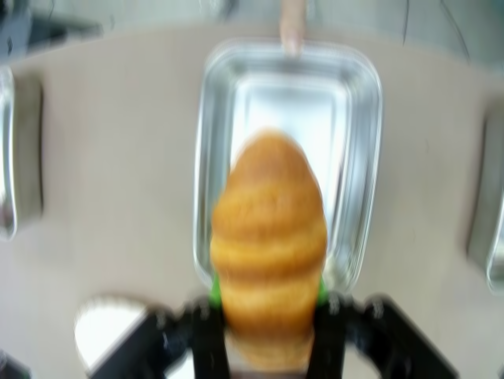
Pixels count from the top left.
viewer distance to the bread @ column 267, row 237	98 millimeters
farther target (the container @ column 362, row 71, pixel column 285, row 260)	the container @ column 362, row 71
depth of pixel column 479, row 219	219 millimeters
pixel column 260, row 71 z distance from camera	218 millimeters
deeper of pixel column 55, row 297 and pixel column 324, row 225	pixel column 55, row 297
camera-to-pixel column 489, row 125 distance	200 millimeters
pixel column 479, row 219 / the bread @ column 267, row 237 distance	252 millimeters
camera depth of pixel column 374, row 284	263 millimeters
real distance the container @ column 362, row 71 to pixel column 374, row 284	203 millimeters
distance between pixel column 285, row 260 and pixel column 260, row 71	173 millimeters
